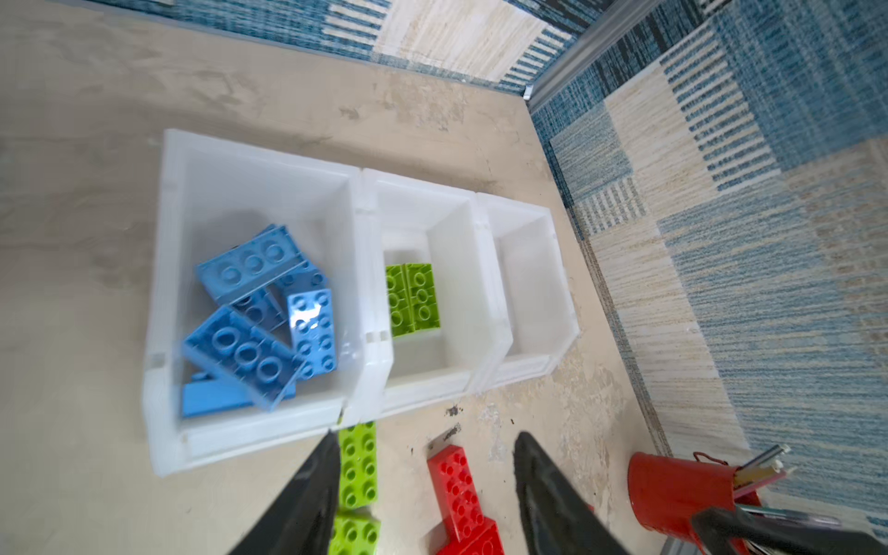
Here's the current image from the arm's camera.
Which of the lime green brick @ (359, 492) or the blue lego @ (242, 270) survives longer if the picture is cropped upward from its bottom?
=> the blue lego
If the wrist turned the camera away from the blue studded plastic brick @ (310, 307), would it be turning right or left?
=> right
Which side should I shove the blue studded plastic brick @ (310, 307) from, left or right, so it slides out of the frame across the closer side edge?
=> right
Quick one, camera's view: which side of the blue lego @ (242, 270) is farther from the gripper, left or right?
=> left
